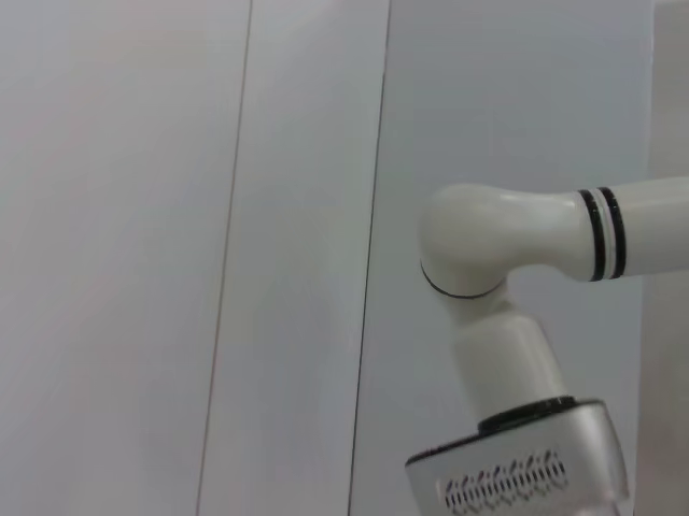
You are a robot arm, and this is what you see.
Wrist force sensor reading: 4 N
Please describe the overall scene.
A white robot arm reaches in from the right side, with a bend in the middle and a silvery vented housing at its lower end. Behind it is a plain, pale surface divided by thin, dark, nearly vertical lines.
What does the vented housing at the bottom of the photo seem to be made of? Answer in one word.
Metal
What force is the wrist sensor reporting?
4 N
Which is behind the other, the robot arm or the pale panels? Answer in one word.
Panels
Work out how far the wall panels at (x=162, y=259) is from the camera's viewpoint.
About 586 mm
